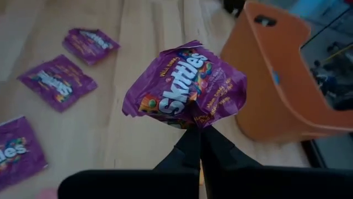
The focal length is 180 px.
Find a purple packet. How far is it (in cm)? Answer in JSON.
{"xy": [184, 87], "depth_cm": 9.4}
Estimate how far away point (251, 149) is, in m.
0.322
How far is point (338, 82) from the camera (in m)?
2.134
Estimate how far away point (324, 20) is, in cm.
310.6
